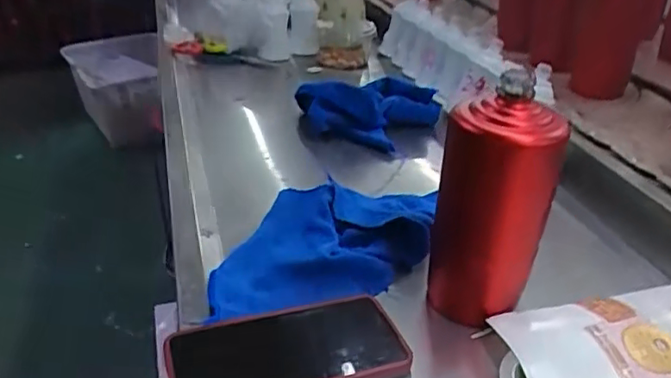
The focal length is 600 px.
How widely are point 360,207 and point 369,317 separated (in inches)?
6.31

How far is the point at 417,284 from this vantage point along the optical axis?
0.53 meters

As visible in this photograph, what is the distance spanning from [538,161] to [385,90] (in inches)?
17.79

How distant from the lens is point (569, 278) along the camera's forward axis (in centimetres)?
64.9

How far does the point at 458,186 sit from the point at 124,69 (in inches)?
87.41

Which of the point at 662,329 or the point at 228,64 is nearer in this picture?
the point at 662,329

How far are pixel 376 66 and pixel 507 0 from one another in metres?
0.27

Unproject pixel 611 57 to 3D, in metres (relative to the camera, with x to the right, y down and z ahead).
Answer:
(0.406, -0.193, 0.886)

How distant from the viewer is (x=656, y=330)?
44.5 cm

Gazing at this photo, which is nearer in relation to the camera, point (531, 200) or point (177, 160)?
point (531, 200)

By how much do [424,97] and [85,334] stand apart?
1.04 m

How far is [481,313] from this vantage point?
1.594ft

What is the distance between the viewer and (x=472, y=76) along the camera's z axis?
2.943 feet

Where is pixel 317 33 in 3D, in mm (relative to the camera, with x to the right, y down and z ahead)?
(-31, -275, 1066)

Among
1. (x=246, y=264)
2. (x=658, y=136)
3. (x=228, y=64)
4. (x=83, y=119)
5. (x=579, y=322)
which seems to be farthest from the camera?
(x=83, y=119)

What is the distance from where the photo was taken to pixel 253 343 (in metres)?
0.45

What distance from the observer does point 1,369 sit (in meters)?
1.25

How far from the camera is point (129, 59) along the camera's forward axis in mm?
2350

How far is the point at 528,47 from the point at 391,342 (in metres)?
0.84

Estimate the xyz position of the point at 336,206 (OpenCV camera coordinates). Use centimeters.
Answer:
(0.1, 1.7, 58.2)

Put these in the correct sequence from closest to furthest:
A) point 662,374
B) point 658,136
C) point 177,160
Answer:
1. point 662,374
2. point 658,136
3. point 177,160

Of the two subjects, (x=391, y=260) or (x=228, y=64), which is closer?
(x=391, y=260)

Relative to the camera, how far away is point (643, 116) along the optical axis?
850 millimetres
